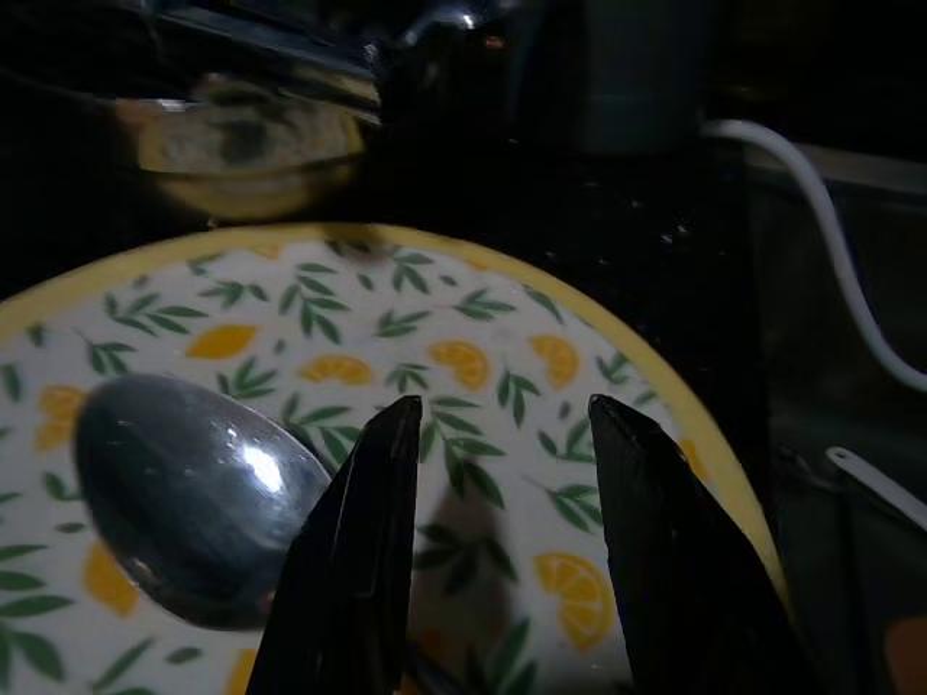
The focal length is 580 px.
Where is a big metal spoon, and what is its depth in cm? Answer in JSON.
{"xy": [197, 491], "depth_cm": 12.3}
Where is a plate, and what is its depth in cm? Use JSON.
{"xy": [478, 326], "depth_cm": 17.8}
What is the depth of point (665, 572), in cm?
7.5
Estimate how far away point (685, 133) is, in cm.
30.9
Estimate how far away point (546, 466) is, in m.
0.14
